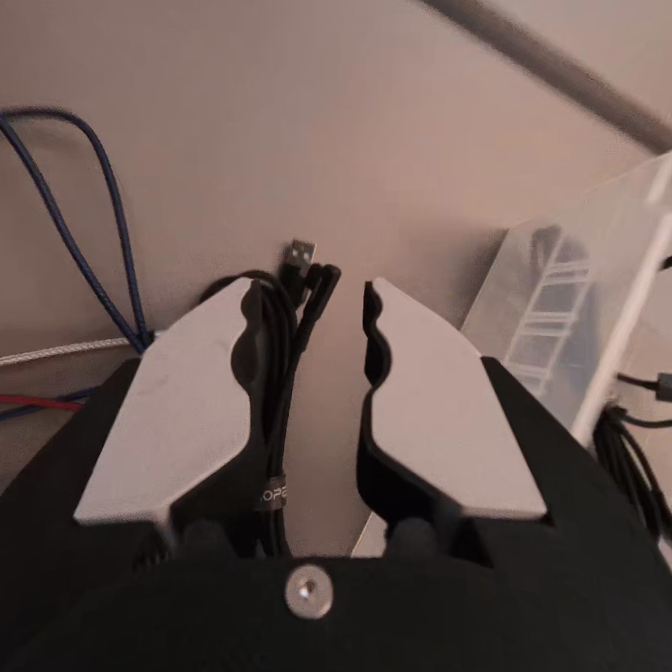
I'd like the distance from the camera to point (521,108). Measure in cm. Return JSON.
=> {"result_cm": 23.1}
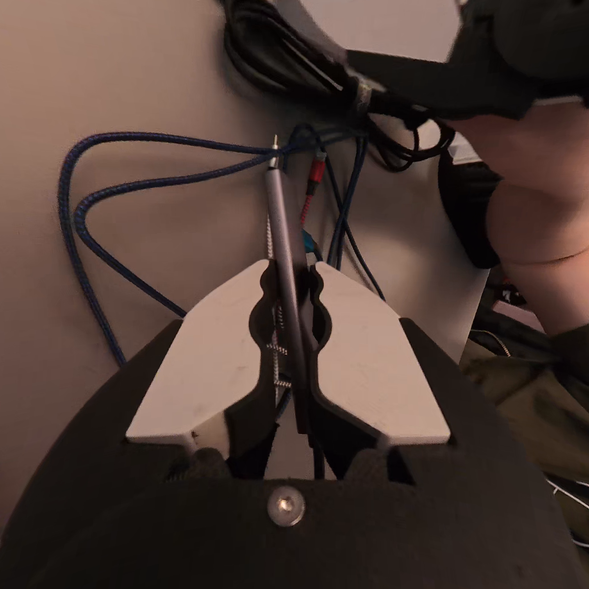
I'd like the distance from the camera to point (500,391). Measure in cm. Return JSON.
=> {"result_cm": 40.3}
